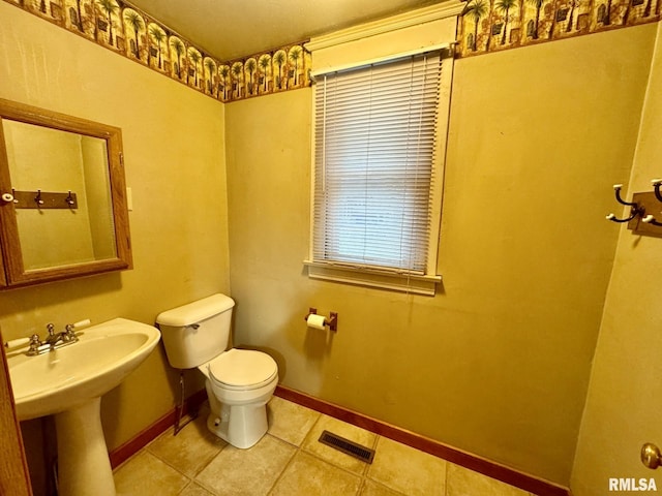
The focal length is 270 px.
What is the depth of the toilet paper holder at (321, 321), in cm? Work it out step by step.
Edges: (304, 318), (337, 324)
True size ≈ 21.4 cm
Size in the image = √((337 − 304)² + (324 − 318)²) = 34 px
Depth = focal length × true size ÷ size in the image = 270 × 21.4 ÷ 34 = 169.9 cm
